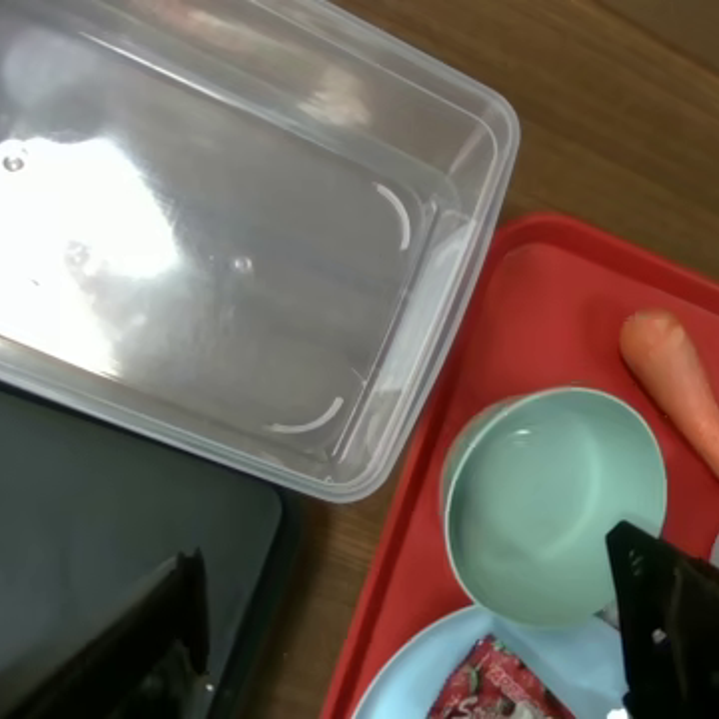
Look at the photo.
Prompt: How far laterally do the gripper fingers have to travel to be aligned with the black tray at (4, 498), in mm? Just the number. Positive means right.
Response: -207

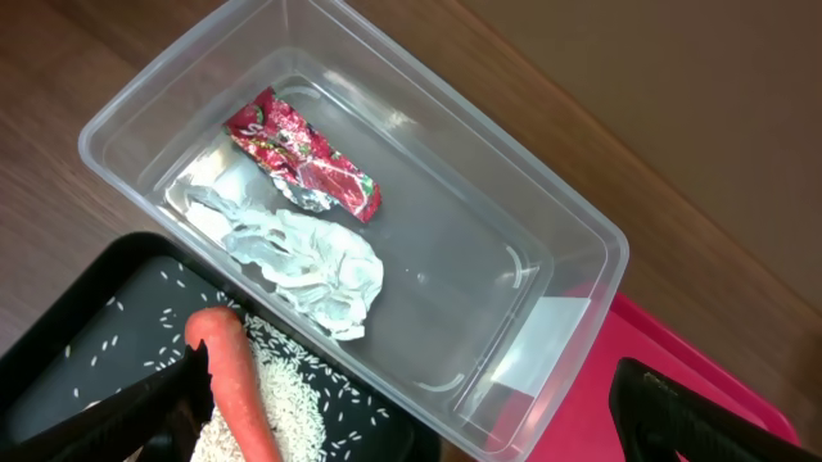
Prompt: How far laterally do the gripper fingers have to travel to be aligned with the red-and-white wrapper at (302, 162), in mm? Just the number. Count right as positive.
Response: -90

